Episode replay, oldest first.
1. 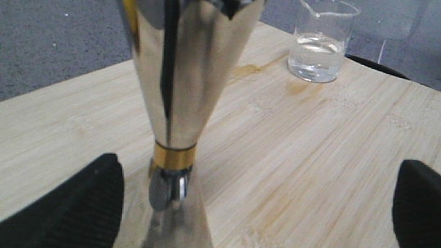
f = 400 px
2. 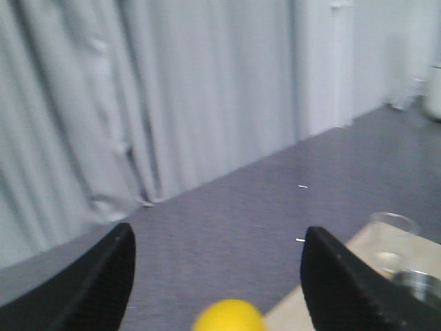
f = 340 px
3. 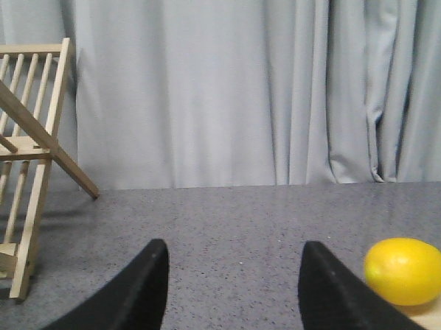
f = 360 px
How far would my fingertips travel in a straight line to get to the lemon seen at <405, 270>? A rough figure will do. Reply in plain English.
From the fingertips, the distance to the lemon seen at <405, 270> comes to 275mm.
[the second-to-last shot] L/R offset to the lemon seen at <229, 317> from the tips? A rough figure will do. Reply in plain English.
The arm's lateral step to align the jaws with the lemon seen at <229, 317> is 10mm right.
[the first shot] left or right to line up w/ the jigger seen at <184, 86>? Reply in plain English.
The lateral correction needed for the jigger seen at <184, 86> is to the left.
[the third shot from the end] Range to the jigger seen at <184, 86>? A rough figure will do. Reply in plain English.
The distance between the camera and the jigger seen at <184, 86> comes out to 118mm.
